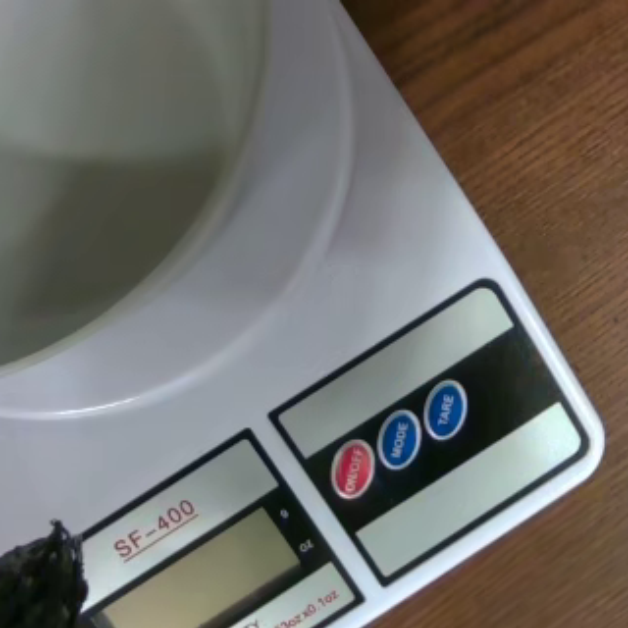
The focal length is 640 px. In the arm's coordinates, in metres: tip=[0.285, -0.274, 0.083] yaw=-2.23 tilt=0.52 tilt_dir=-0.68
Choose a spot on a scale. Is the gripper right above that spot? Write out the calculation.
Scale: pixel (297, 434)
Where the gripper would land: (384, 499)
Gap right in the picture: about -0.023 m
Gap up in the picture: about 0.018 m
Picture right, in the arm's axes = (cos(yaw), sin(yaw)) = (cos(-2.23), sin(-2.23)) = (-0.612, -0.790)
Picture up, in the arm's axes = (-sin(yaw), cos(yaw)) = (0.790, -0.612)
Move = gap right * picture right + gap up * picture up = -0.023 * (-0.612, -0.790) + 0.018 * (0.790, -0.612) = (0.028, 0.007) m
New position = tip + move = (0.285, -0.274) + (0.028, 0.007) = (0.313, -0.267) m
Length of the move = sqrt(0.028^2 + 0.007^2) = 0.029 m
Lined up (within 0.02 m)? 0.029 >= 0.02, so no
